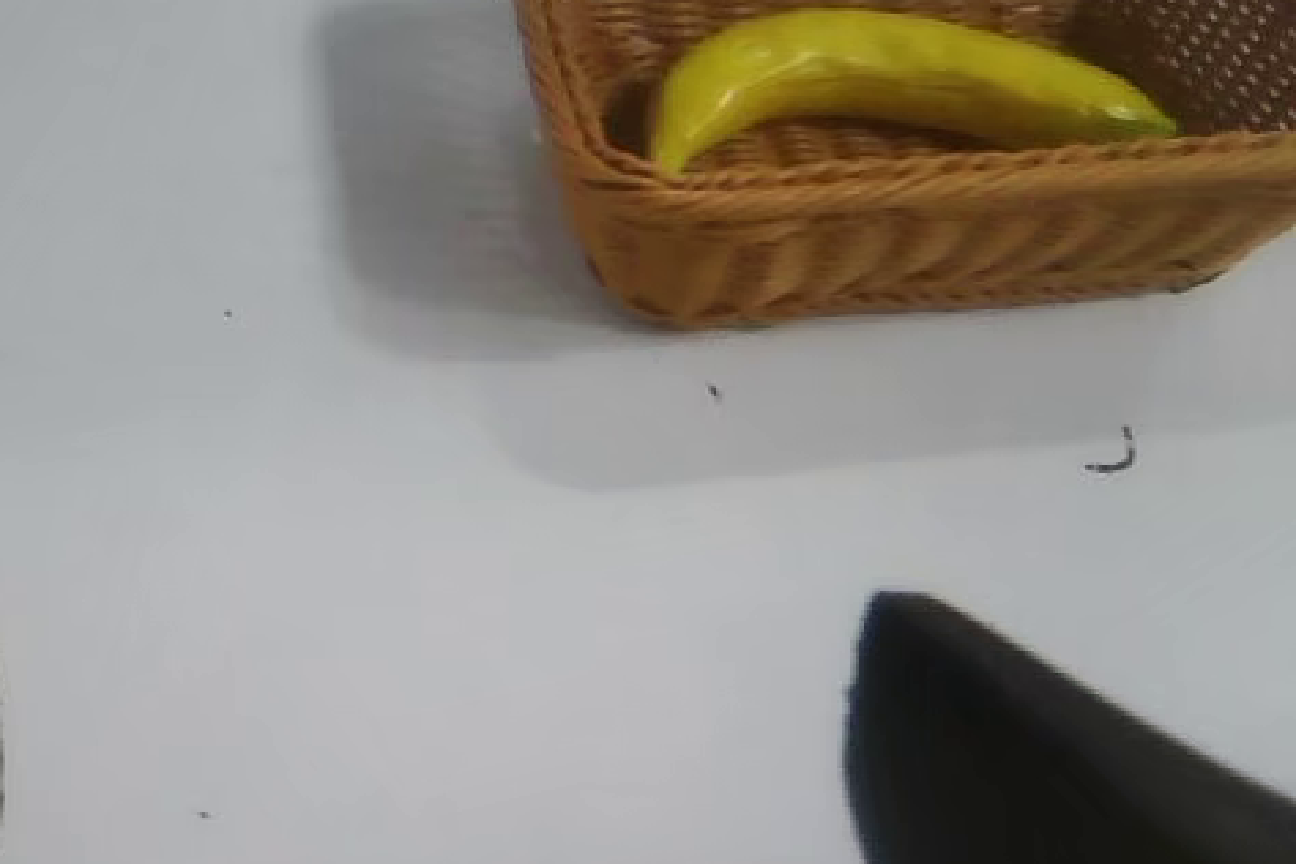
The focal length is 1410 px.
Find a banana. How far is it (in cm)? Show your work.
Location: (1007, 91)
Edges: (661, 97), (1089, 65)
Size in the image = sqrt((1089 - 661)**2 + (97 - 65)**2) = 429 px
Physical size ~ 14.2 cm
Depth = focal length * physical size / size in the image = 1410 * 14.2 / 429 = 46.7 cm
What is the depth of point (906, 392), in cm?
42.5
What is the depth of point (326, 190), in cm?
47.5
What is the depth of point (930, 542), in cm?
39.5
